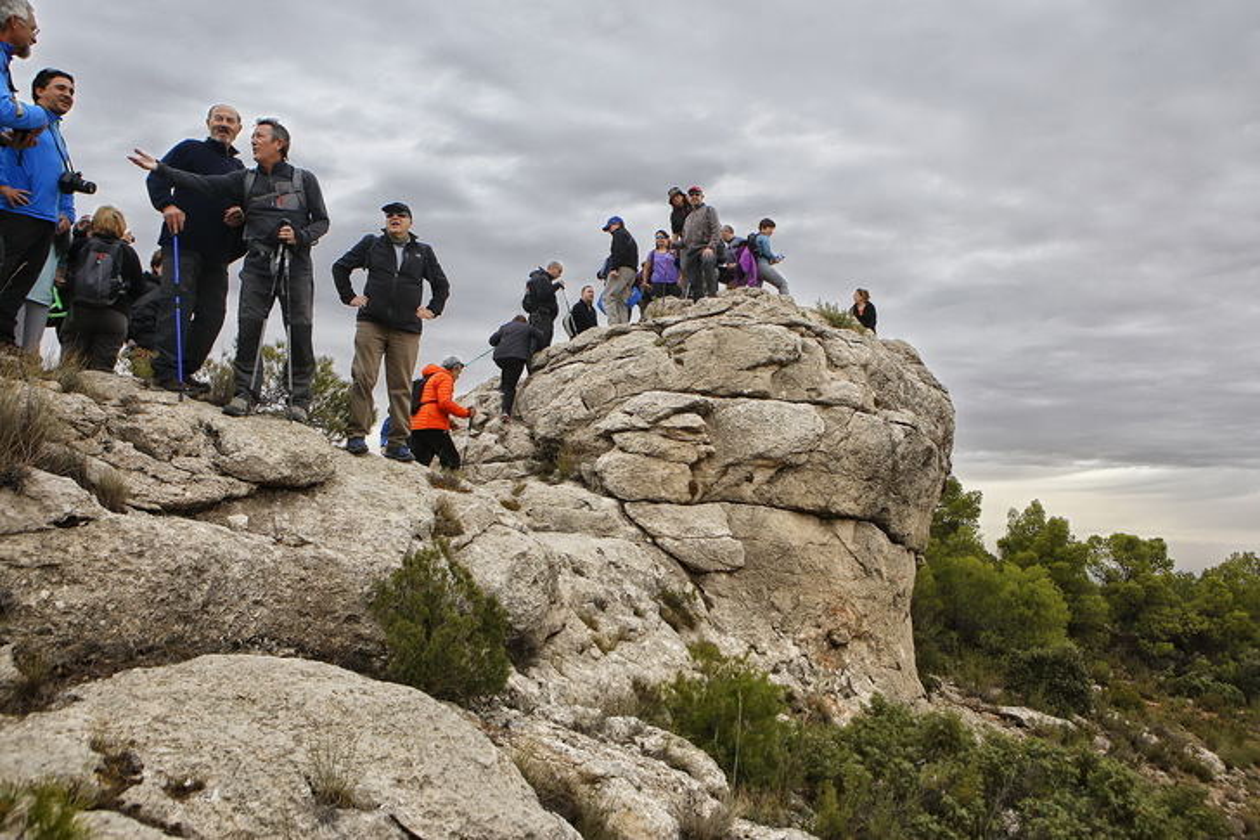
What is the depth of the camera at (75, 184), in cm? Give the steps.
Edge pixels: (58, 184), (96, 185)
Actual span ≈ 35.0 cm
Span in pixels = √((96 − 58)² + (185 − 184)²) = 38 px
Focal length ≈ 800 px
Distance = focal length × actual span ÷ span in pixels = 800 × 35.0 ÷ 38 = 736.8 cm
